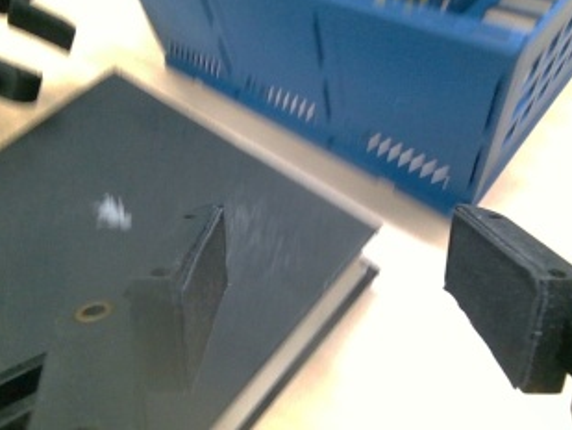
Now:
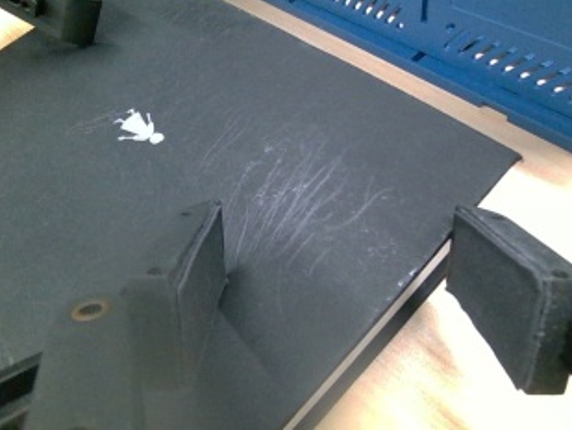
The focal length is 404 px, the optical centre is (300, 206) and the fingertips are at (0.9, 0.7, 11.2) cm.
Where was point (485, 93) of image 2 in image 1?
[377, 171]
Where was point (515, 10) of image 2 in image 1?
[384, 119]
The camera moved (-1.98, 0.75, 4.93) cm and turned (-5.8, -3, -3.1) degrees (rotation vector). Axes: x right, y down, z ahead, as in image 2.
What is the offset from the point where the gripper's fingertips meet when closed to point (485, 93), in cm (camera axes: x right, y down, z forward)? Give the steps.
Same point in image 1: (377, 171)
Lens distortion: small
Corrected for the turn = (377, 171) rotated by (5.8, 3, 3.1) degrees = (403, 134)
Shift in x = 403 - 485 = -82 px
Pixels from centre = 403 - 300 = 103 px
Depth = (focal length * move right - pixels from centre * move ahead) / shift = (404 * (-1.98) - 103 * 4.93) / (-82) = (-799.92 - 507.79) / (-82) = -1307.71 / (-82) = 15.9 cm
Right of the camera = (x - centre x) * depth / focal length = (485 - 300) * 15.9 / 404 = 7.3 cm
Down from the camera = (y - centre y) * depth / focal length = (93 - 206) * 15.9 / 404 = -4.4 cm
Offset = (right, down, depth) - fingertips = (7.3, -4.4, 15.9) - (0.9, 0.7, 11.2) = (6.4, -5.1, 4.7) cm
Would closing now pinch that exact spot? no
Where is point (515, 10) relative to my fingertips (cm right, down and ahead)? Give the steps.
Same point in image 1: (384, 119)
Lens distortion: small
Corrected for the turn = (384, 119) rotated by (5.8, 3, 3.1) degrees = (415, 79)
Shift in x = 415 - 515 = -100 px
Pixels from centre = 415 - 300 = 115 px
Depth = (focal length * move right - pixels from centre * move ahead) / shift = (404 * (-1.98) - 115 * 4.93) / (-100) = (-799.92 - 566.95) / (-100) = -1366.87 / (-100) = 13.7 cm
Right of the camera = (x - centre x) * depth / focal length = (515 - 300) * 13.7 / 404 = 7.3 cm
Down from the camera = (y - centre y) * depth / focal length = (10 - 206) * 13.7 / 404 = -6.6 cm
Offset = (right, down, depth) - fingertips = (7.3, -6.6, 13.7) - (0.9, 0.7, 11.2) = (6.4, -7.3, 2.5) cm
Would closing now pinch that exact spot? no
